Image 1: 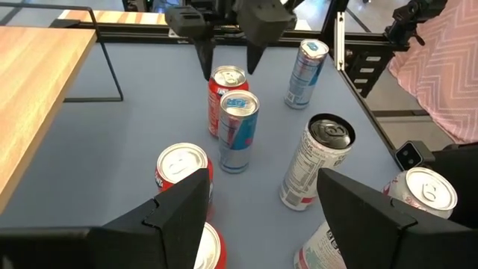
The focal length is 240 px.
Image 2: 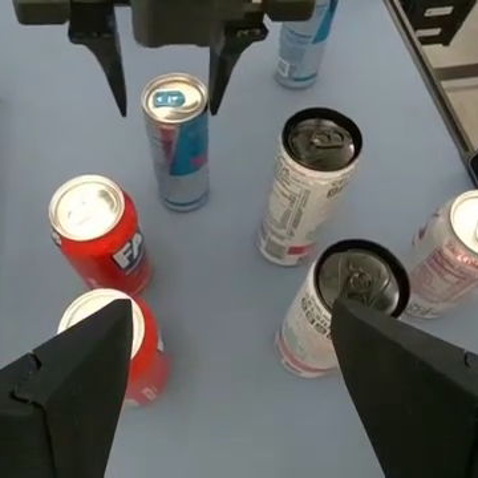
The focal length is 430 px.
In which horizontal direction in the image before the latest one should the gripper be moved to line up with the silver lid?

Right

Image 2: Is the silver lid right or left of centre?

Left

